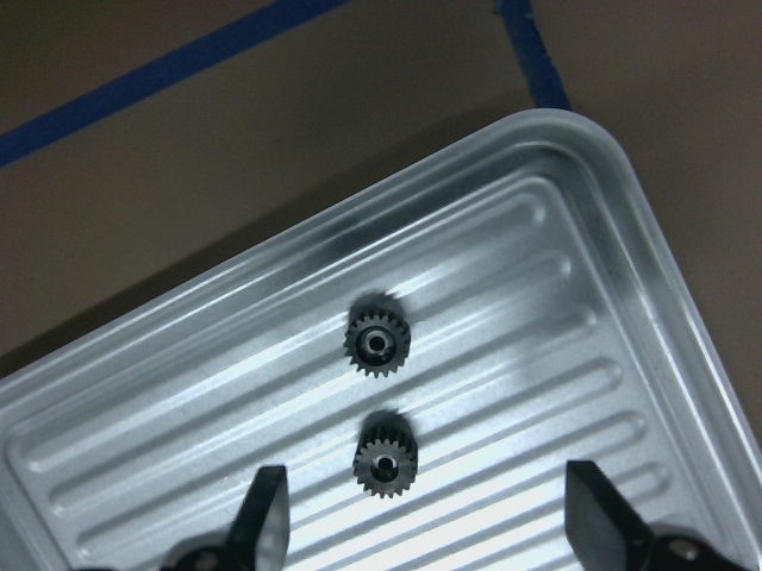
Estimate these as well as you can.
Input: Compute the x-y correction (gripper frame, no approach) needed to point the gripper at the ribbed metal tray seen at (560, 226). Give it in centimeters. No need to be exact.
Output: 5 right / 7 up
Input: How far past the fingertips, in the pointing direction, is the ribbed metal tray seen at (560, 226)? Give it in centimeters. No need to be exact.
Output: 3
